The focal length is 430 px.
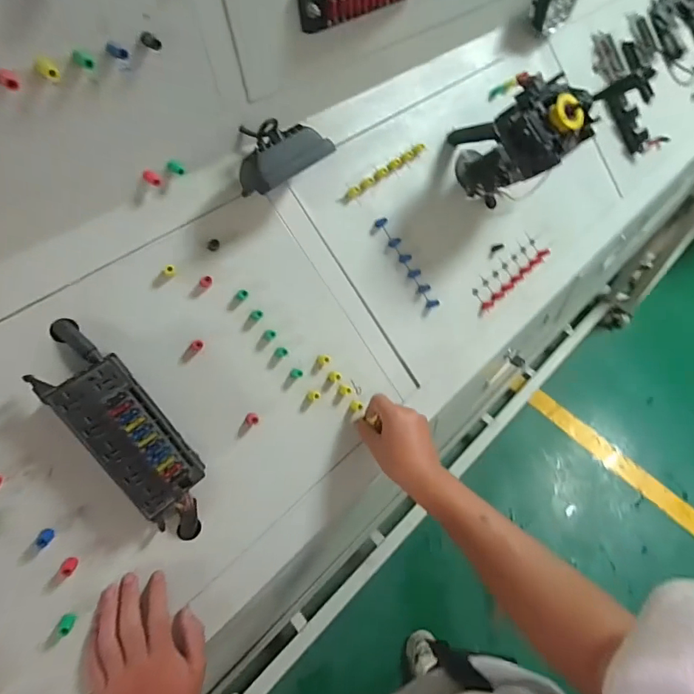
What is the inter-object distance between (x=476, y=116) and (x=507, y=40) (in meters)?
0.191

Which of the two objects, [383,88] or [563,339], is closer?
[383,88]

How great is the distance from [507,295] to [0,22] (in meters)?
0.678

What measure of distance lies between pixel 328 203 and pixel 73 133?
29.2cm

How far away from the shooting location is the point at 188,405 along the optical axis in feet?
1.729

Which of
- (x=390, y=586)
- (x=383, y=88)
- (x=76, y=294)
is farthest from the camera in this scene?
(x=390, y=586)

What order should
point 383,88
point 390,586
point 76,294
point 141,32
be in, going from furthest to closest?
1. point 390,586
2. point 383,88
3. point 76,294
4. point 141,32

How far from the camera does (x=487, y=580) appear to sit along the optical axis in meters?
0.463

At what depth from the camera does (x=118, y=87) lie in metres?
0.424

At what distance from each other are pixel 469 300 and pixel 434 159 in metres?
0.234

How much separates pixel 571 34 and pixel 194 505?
1.048m

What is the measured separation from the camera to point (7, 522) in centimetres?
46.2

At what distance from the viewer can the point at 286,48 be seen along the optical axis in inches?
19.65

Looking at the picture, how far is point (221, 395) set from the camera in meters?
0.540

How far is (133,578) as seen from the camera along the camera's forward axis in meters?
0.497

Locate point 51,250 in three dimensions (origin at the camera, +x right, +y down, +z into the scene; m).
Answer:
(-0.305, -0.103, 0.468)

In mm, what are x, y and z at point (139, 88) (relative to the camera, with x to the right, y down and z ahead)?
(-208, -263, 435)

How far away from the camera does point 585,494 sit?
146.4 centimetres

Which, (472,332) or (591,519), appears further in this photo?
(591,519)

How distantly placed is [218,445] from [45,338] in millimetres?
212

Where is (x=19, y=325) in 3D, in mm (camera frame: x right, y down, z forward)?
(-330, -24, 464)

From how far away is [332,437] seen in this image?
1.925 ft
